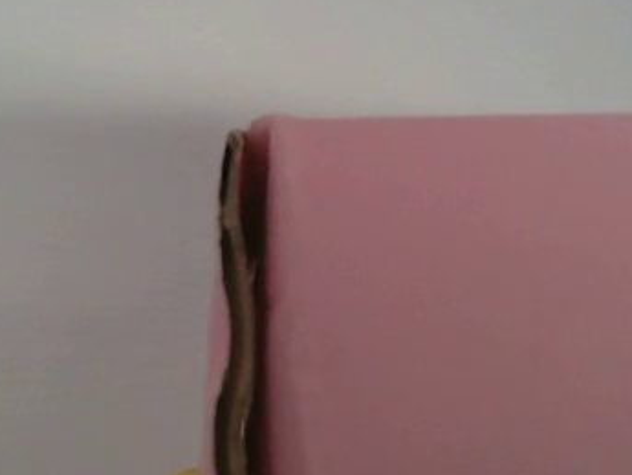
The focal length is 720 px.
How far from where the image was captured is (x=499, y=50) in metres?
0.394

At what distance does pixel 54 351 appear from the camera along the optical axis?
227 mm

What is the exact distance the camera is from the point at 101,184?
263 millimetres

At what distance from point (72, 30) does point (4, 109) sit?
51 millimetres

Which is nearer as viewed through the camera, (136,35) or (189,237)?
(189,237)

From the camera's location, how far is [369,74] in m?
0.346

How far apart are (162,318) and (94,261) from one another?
3.1cm

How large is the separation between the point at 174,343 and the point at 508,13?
28.0cm

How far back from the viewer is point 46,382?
0.726 feet

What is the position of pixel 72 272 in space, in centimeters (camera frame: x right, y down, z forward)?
(-8.4, 1.2, 24.2)

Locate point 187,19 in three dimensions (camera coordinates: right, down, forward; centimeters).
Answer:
(-5.8, -9.8, 31.9)

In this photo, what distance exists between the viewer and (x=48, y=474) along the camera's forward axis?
209 millimetres

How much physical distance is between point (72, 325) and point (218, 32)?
15.5 cm

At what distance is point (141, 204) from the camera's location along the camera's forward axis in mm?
265

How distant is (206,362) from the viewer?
247 millimetres

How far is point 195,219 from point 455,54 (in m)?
0.181

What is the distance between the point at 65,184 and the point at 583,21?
1.071 feet

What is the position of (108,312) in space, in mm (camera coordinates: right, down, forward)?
(-71, 26, 241)

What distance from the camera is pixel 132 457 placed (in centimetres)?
22.1
